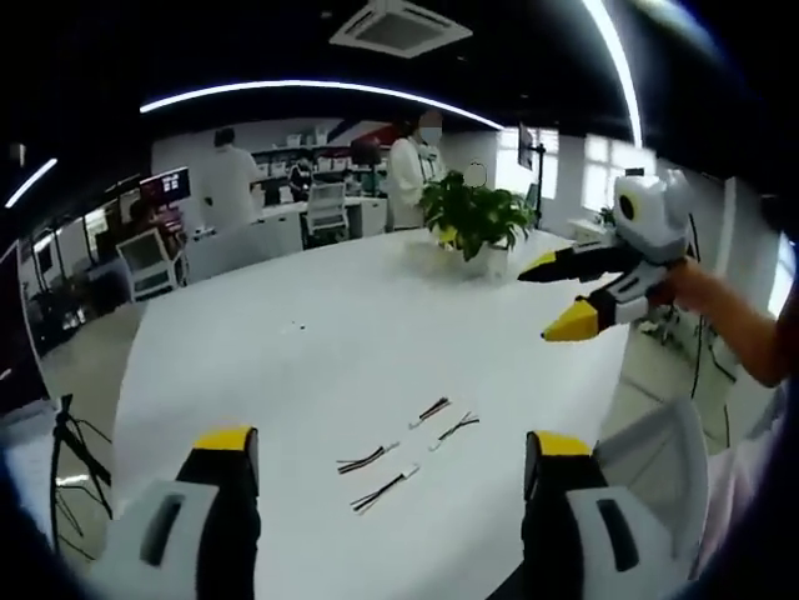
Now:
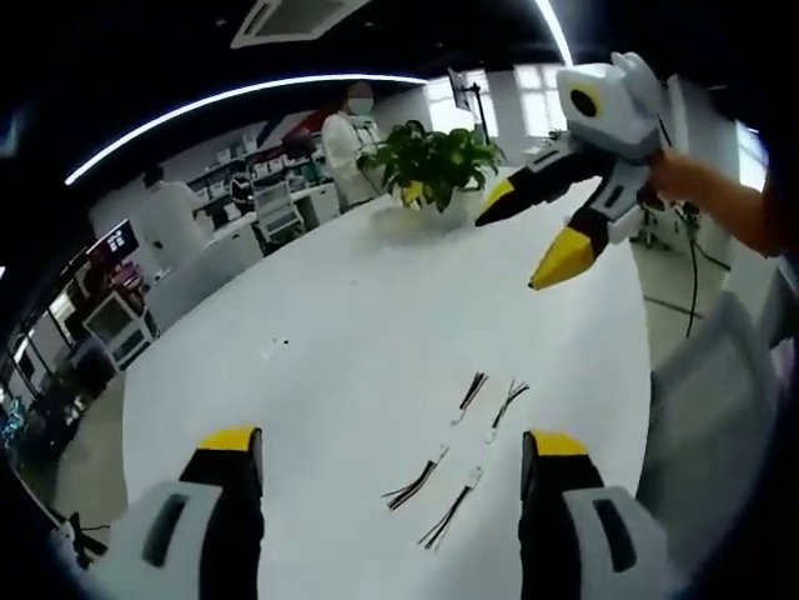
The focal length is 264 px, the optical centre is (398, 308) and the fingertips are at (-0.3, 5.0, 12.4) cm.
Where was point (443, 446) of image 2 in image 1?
[395, 440]
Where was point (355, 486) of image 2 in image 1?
[318, 449]
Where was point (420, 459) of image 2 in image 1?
[374, 442]
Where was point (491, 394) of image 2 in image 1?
[447, 416]
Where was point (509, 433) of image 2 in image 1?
[450, 448]
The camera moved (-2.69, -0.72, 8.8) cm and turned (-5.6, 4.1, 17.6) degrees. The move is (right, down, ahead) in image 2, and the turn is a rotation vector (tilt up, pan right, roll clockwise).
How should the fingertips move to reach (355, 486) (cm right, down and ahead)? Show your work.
Match in image 1: (318, 449)
Lens distortion: too large to triangulate
Estimated depth ≈ 23.8 cm
Right of the camera ≈ -4.7 cm
Down from the camera ≈ 19.4 cm
From the fingertips = (right, down, depth) - fingertips = (-4.7, 19.4, 23.8) - (-0.3, 5.0, 12.4) = (-4.4, 14.4, 11.4) cm
Would closing now pinch that exact spot? no
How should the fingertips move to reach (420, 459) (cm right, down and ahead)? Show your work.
Match in image 1: (374, 442)
Lens distortion: significant, but it mostly cancels in the depth
With the camera's turn undone = (374, 442) rotated by (5.6, -4.1, -17.6) degrees = (393, 415)
Shift in y = 415 - 459 = -44 px
Pixels from centre = 415 - 308 = 107 px
Depth = (focal length * move down - pixels from centre * move ahead) / shift = (264 * (-0.72) - 107 * 8.8) / (-44) = (-190.08 - 941.6) / (-44) = -1131.68 / (-44) = 25.7 cm
Right of the camera ≈ 2.4 cm
Down from the camera ≈ 16.6 cm
From the fingertips = (right, down, depth) - fingertips = (2.4, 16.6, 25.7) - (-0.3, 5.0, 12.4) = (2.7, 11.6, 13.3) cm
Would closing now pinch that exact spot? no
